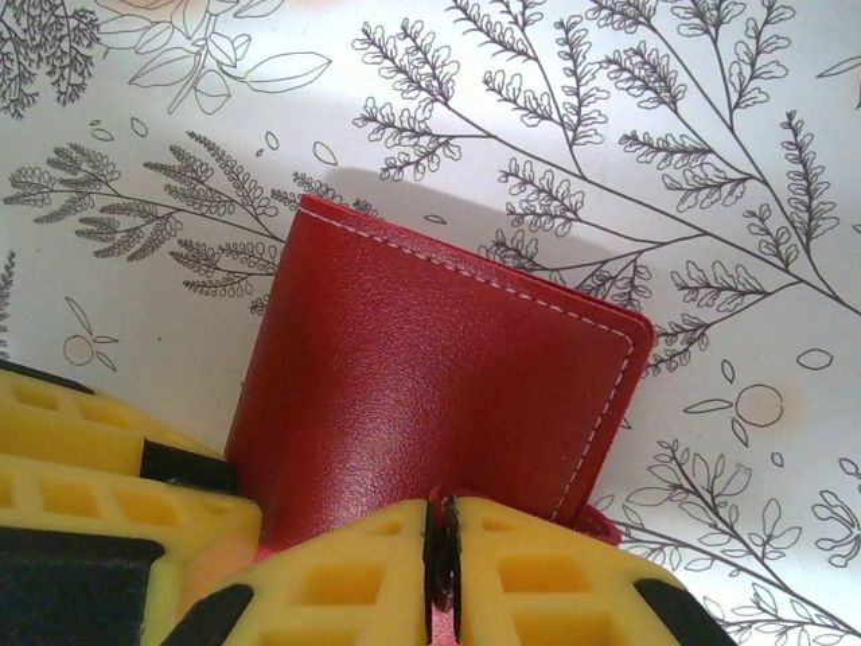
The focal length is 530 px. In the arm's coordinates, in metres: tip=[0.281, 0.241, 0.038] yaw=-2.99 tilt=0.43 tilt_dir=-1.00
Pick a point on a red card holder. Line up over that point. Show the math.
Red card holder: pixel (420, 366)
Spot straight below the gripper: (460, 474)
Offset right in the picture: about -0.005 m
Offset up in the picture: about 0.027 m
Picture right, in the arm's axes = (cos(yaw), sin(yaw)) = (cos(-2.99), sin(-2.99)) = (-0.989, -0.151)
Picture up, in the arm's axes = (-sin(yaw), cos(yaw)) = (0.151, -0.989)
Move = offset right * picture right + offset up * picture up = -0.005 * (-0.989, -0.151) + 0.027 * (0.151, -0.989) = (0.009, -0.026) m
New position = tip + move = (0.281, 0.241) + (0.009, -0.026) = (0.290, 0.215) m
Distance to move = sqrt(0.009^2 + (-0.026)^2) = 0.028 m
Already lined up (within 0.02 m)? 0.028 >= 0.02, so no
